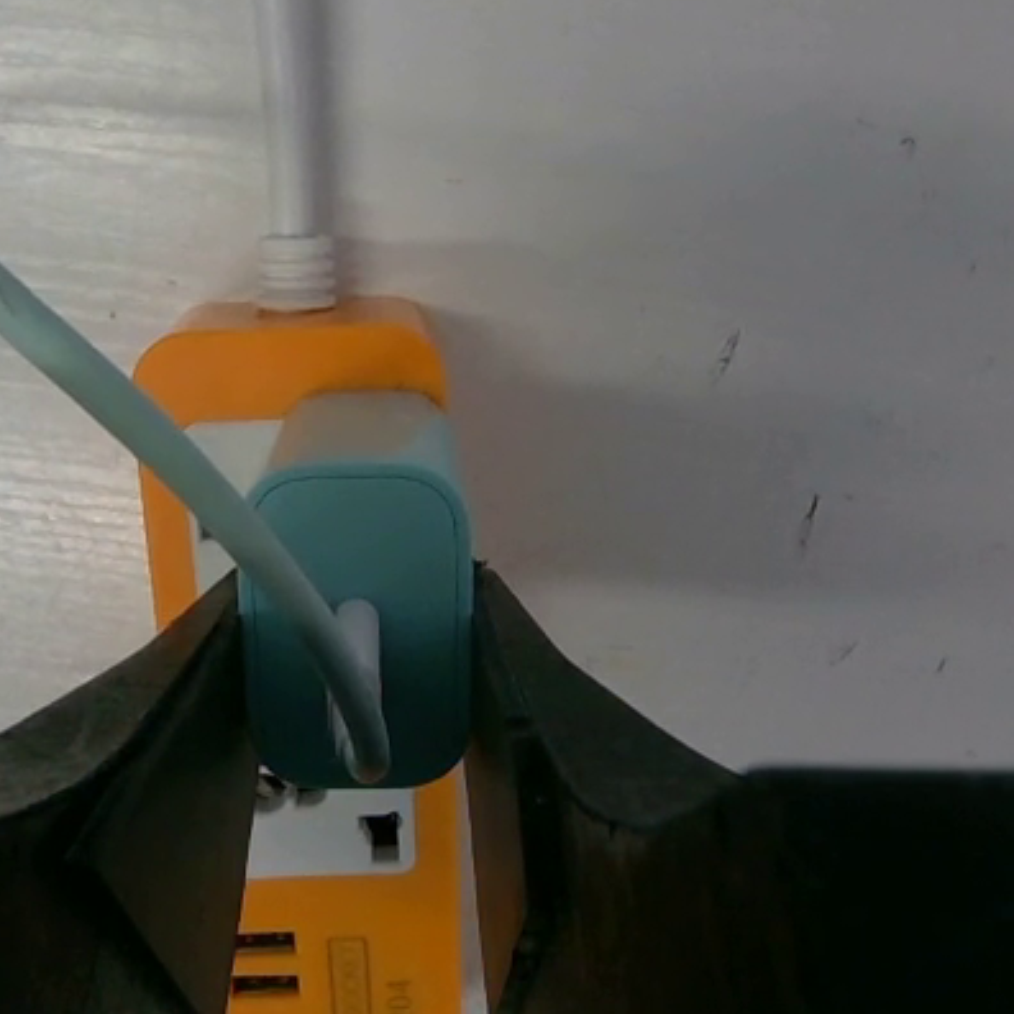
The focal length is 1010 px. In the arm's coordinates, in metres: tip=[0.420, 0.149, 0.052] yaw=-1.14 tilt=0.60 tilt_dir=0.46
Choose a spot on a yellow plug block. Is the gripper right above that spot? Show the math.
Yellow plug block: at (346, 946)
Going straight down, the gripper lands at: (363, 590)
Offset right in the picture ~ -0.005 m
Offset up in the picture ~ -0.074 m
Picture right, in the arm's axes = (cos(yaw), sin(yaw)) = (cos(-1.14), sin(-1.14)) = (0.418, -0.909)
Picture up, in the arm's axes = (-sin(yaw), cos(yaw)) = (0.909, 0.418)
Move = offset right * picture right + offset up * picture up = -0.005 * (0.418, -0.909) + (-0.074) * (0.909, 0.418) = (-0.069, -0.026) m
Target = tip + move = (0.420, 0.149) + (-0.069, -0.026) = (0.351, 0.123) m
Distance to move = sqrt((-0.069)**2 + (-0.026)**2) = 0.074 m
Lined up (within 0.02 m)? 0.074 >= 0.02, so no
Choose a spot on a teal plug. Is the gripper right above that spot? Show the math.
Teal plug: at (359, 495)
Going straight down, the gripper lands at: (363, 590)
Offset right in the picture ~ 0.001 m
Offset up in the picture ~ 0.022 m
Picture right, in the arm's axes = (cos(yaw), sin(yaw)) = (cos(-1.14), sin(-1.14)) = (0.418, -0.909)
Picture up, in the arm's axes = (-sin(yaw), cos(yaw)) = (0.909, 0.418)
Move = offset right * picture right + offset up * picture up = 0.001 * (0.418, -0.909) + 0.022 * (0.909, 0.418) = (0.020, 0.008) m
Target = tip + move = (0.420, 0.149) + (0.020, 0.008) = (0.440, 0.157) m
Distance to move = sqrt(0.020**2 + 0.008**2) = 0.022 m
Lined up (within 0.02 m)? 0.022 >= 0.02, so no
